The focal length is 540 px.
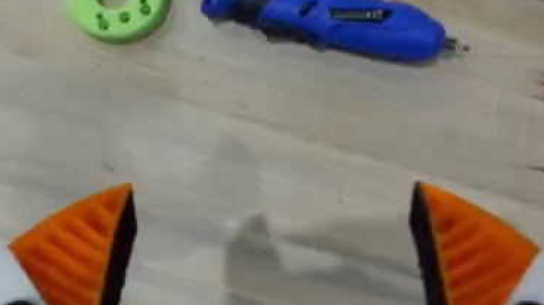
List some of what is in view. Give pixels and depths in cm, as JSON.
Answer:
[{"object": "rigid blue screwdriver", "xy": [322, 19], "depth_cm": 44.5}]

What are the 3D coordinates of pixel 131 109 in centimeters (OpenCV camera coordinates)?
(-12.4, -3.8, 47.6)

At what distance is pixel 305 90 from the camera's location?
18.77 inches

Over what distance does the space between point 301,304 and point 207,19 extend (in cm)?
26.3

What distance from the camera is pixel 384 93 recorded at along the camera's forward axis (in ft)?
1.561

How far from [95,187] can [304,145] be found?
18.6 centimetres

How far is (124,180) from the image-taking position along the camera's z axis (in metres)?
0.468

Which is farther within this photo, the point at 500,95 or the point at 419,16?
the point at 500,95

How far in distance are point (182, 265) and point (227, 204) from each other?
0.066 meters

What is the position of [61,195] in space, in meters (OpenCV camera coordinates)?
(-0.184, 0.038, 0.467)

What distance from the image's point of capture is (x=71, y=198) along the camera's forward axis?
46.6cm

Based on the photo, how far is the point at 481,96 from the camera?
1.557 ft

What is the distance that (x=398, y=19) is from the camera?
439 mm

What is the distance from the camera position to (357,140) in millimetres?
471

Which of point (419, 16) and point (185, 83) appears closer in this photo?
point (419, 16)

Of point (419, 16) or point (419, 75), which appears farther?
point (419, 75)

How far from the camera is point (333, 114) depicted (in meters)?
0.474

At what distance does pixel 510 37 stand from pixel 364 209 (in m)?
0.200
